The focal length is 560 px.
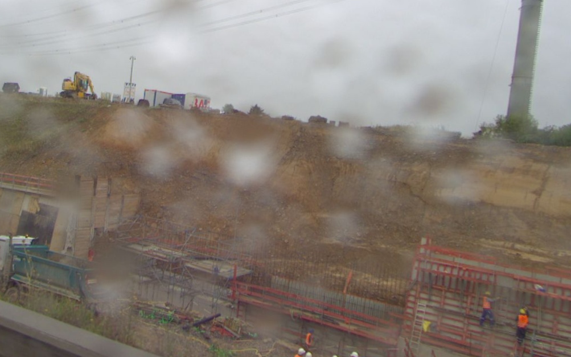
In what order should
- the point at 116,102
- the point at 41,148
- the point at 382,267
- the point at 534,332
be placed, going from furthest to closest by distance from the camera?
the point at 116,102 → the point at 41,148 → the point at 382,267 → the point at 534,332

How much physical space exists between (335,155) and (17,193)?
109 ft

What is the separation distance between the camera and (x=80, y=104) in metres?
68.5

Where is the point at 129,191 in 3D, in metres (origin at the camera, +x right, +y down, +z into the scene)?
(-15.85, 1.23, 55.51)

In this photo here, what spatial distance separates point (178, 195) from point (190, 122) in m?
13.4

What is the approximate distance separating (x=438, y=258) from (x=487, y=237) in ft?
67.9

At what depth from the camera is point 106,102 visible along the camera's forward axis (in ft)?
235

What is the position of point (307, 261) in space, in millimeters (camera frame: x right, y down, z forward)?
(1621, 6586, 47713)

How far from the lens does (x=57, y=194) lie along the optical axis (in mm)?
46604

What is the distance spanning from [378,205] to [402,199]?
2.34 metres

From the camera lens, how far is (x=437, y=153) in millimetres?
60909

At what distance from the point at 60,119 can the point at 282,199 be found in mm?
29697

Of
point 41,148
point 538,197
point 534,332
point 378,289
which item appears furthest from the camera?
point 41,148

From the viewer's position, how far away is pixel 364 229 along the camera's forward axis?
53.7 m

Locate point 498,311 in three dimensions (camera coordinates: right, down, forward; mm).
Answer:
(10860, 6633, 31841)

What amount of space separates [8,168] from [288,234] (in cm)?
3010

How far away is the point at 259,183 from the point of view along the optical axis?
5818 centimetres

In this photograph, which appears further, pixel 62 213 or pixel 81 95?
pixel 81 95

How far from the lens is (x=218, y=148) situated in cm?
6533

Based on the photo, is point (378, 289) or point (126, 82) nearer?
point (378, 289)

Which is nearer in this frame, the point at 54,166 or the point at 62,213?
the point at 62,213

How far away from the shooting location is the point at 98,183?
167 ft

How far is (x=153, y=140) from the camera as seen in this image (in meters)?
62.3
